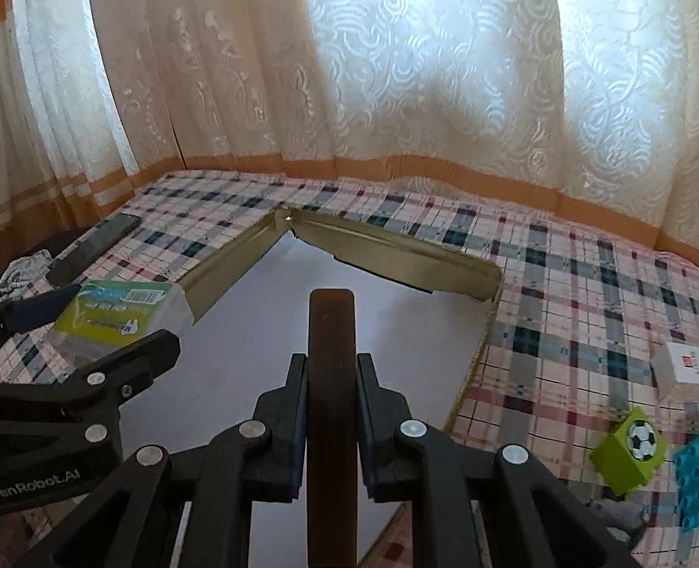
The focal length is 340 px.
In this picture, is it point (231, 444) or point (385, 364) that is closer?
point (231, 444)

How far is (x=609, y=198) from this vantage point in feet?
0.950

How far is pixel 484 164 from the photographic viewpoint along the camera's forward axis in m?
0.349

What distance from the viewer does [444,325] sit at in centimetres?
23.4

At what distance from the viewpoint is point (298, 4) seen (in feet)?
0.886

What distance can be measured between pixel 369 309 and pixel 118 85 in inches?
23.09

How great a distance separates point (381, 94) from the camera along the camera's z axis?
346 millimetres

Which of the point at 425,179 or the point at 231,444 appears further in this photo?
the point at 425,179

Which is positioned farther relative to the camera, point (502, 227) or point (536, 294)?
point (502, 227)

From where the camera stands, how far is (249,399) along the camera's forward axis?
0.198 m

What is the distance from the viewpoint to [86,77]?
0.432 metres

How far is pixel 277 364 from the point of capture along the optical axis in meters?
0.219

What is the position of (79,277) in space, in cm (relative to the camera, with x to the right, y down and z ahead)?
(-34.4, -0.6, 32.7)

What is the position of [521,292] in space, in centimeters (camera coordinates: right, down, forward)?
(14.8, 0.8, 26.2)

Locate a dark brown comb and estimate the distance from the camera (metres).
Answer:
(331, 393), 0.100 metres

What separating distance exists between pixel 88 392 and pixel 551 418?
23.9cm

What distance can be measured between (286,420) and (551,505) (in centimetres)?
6.6

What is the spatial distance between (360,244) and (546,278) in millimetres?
175
